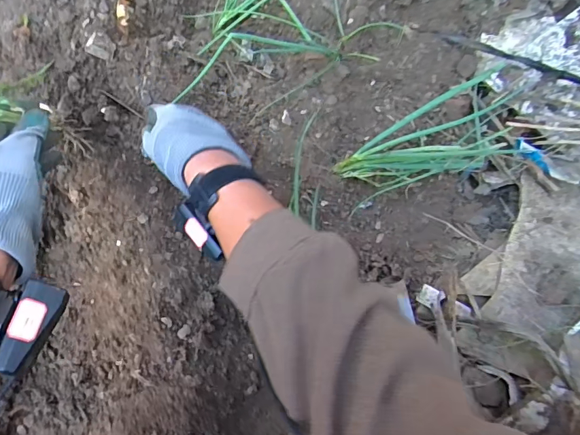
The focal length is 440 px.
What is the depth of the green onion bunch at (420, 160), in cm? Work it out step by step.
Opposite edges: (344, 178), (513, 94)
True size ≈ 23.3 cm
Size in pixels = sqrt((513 - 344)^2 + (178 - 94)^2) = 189 px
Distance from the camera = focal length * true size / size in pixels = 440 * 23.3 / 189 = 54.2 cm
